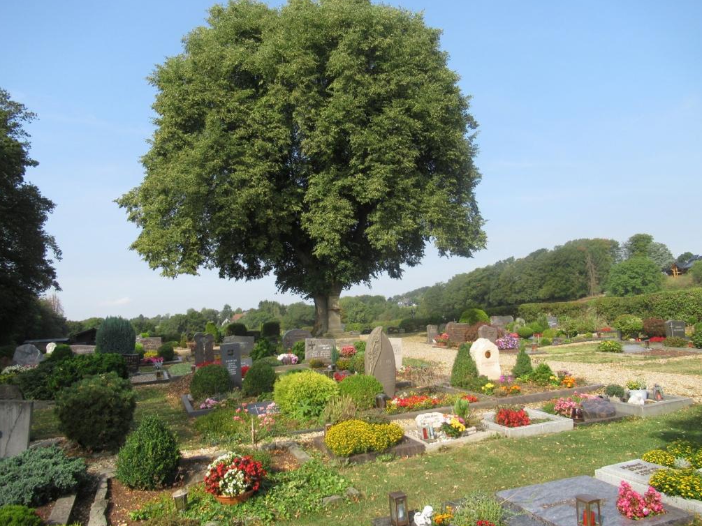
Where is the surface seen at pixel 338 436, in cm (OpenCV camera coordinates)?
(-19, 264, 797)

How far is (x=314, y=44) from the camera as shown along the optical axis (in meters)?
24.2

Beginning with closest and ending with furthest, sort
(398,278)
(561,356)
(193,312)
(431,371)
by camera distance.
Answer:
(431,371)
(561,356)
(398,278)
(193,312)

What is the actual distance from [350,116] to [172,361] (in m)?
14.9

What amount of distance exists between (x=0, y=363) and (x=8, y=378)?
19.7ft

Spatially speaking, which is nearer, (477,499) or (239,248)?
(477,499)

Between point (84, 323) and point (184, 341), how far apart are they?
29.2m

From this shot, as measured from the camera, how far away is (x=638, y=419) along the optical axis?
9.98 metres

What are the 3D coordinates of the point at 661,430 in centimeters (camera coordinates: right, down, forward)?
(534, 289, 900)

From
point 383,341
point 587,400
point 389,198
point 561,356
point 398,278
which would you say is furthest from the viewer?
point 398,278

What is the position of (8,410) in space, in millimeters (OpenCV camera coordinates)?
(-4745, 2048, 7279)

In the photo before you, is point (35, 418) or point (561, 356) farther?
point (561, 356)

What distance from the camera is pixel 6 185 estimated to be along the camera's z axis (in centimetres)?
3077

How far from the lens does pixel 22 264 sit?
32635 mm

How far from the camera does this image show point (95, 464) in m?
8.30

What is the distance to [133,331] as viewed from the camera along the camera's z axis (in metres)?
25.3

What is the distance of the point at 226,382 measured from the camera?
13974 mm

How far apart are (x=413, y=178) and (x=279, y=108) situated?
6.84m

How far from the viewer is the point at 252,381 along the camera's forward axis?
1353 centimetres

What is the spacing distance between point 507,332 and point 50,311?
48644 millimetres

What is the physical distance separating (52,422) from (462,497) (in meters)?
9.83

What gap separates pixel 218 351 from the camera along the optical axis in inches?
1038

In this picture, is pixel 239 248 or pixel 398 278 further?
pixel 398 278
